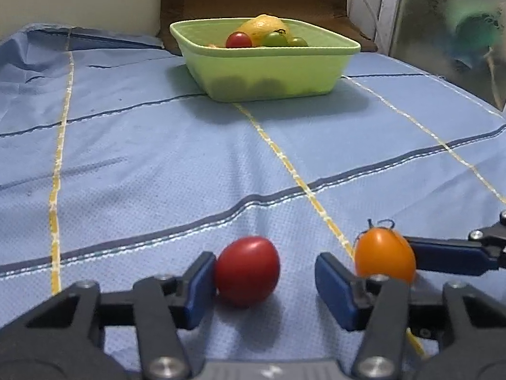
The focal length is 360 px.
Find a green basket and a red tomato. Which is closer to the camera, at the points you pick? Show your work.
Green basket: at (258, 73), depth ≈ 29.8 cm
Red tomato: at (247, 269), depth ≈ 13.7 cm
Compare the depths: 13.7 < 29.8
Closer to the camera: red tomato
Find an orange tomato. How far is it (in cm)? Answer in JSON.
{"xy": [382, 252], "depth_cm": 15.6}
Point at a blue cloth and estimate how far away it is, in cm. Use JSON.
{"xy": [168, 174], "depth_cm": 21.6}
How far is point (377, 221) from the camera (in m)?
0.208
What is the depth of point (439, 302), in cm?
8.9
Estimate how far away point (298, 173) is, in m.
0.235
